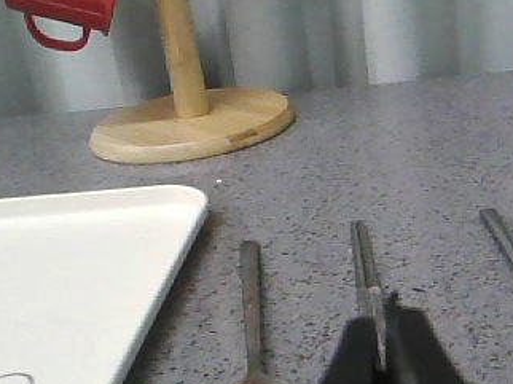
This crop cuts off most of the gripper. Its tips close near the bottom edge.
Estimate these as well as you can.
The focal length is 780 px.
- how far r the fingers from the chopsticks @ 367,278
1: 92.5 cm
2: 23.9 cm
3: 47.0 cm
4: 12.1 cm
- 2
- can u tell if the tray @ 13,319 is left or right of gripper
1: left
2: right
- 1
- Along the line the hand is pointing, how far ahead of the fingertips does the tray @ 13,319 lie?
1: 11.0 cm
2: 37.4 cm
3: 20.3 cm
- 3
